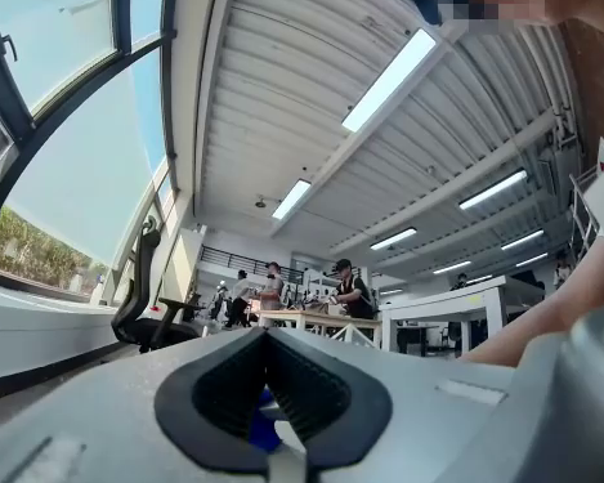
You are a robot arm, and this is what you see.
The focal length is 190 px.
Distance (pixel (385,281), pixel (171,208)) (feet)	18.9
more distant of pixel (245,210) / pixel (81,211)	pixel (245,210)
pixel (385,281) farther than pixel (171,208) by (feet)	9.5
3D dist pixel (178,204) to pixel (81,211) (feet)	7.2
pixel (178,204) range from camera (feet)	9.5
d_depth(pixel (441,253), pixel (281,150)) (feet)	6.8
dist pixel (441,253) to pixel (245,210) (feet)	16.0
